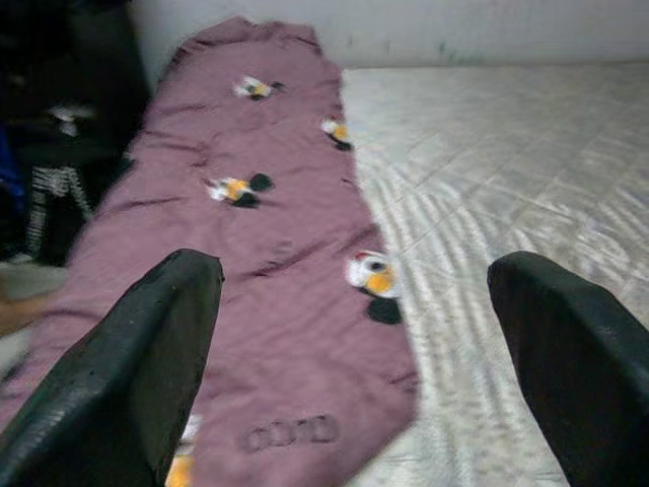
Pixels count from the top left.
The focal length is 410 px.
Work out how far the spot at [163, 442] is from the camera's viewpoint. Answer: Roughly 7.0 cm.
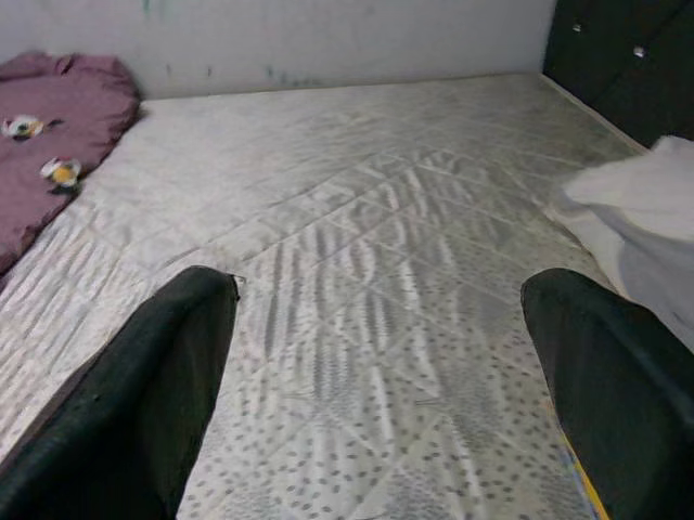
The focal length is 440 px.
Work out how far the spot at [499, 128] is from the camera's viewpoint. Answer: Roughly 104.8 cm.
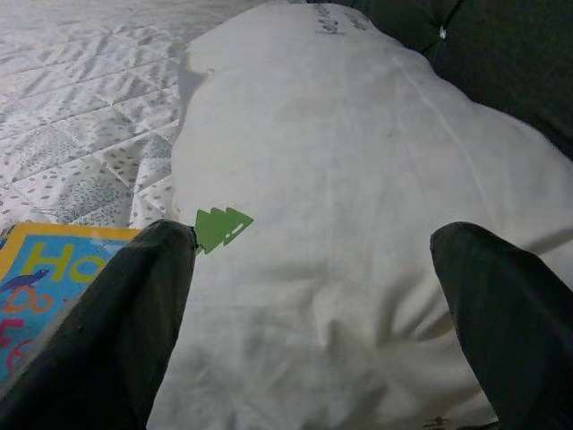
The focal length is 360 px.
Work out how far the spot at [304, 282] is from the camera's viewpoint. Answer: Roughly 20.8 cm.
